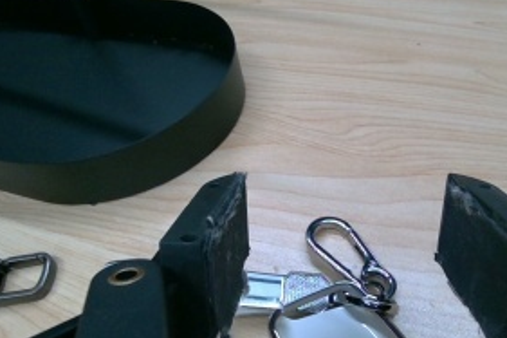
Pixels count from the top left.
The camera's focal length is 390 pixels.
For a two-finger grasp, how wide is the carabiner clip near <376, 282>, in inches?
Approximately 0.6 in
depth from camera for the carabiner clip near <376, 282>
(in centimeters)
Approximately 15.6 cm
